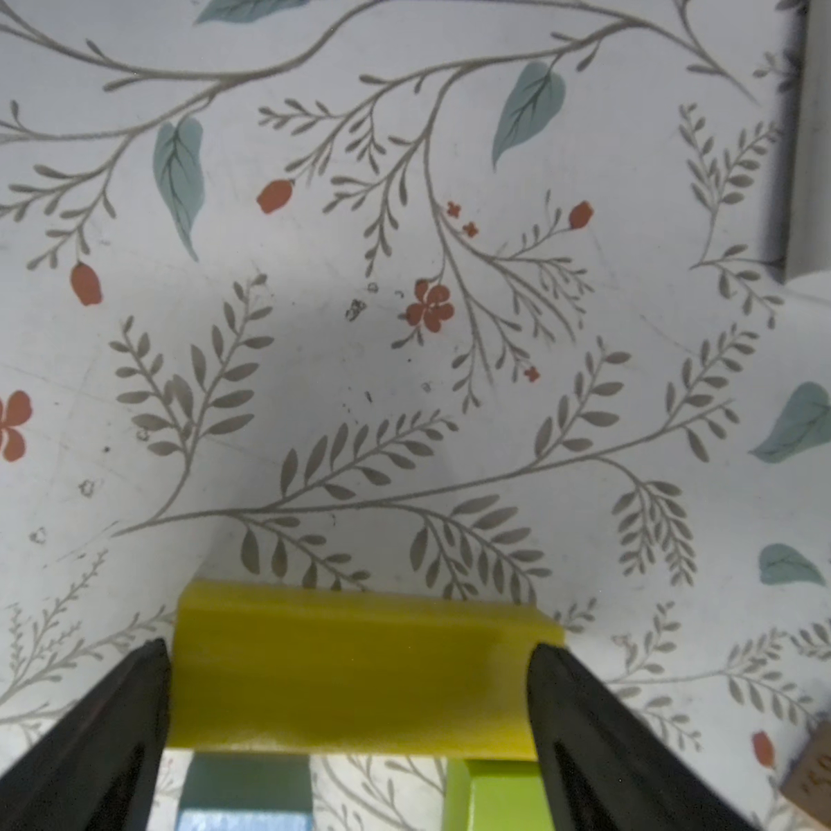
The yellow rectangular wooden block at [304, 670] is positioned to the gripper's left.
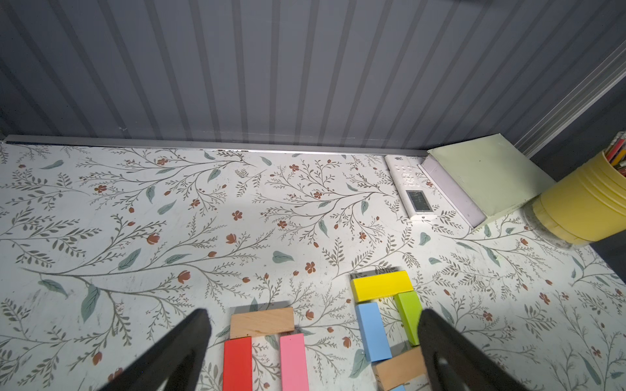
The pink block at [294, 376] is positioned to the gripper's left.
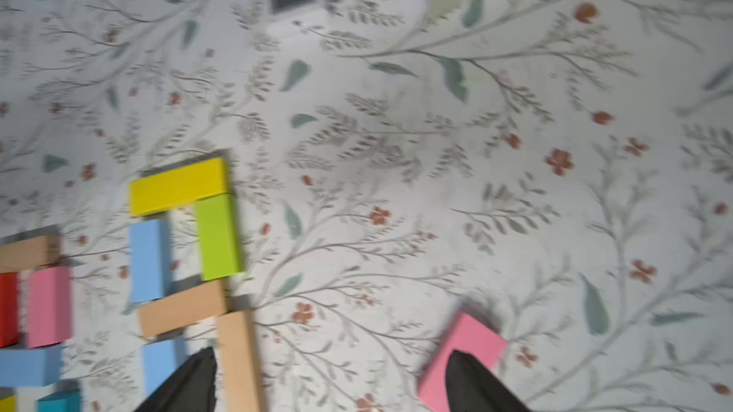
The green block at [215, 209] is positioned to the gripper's left.
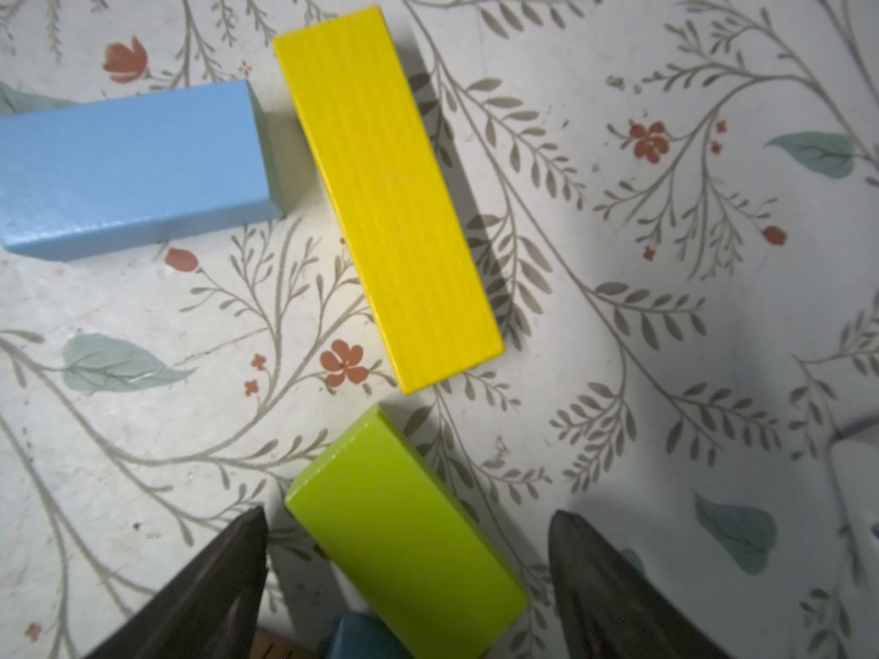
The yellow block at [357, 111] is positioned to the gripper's left.
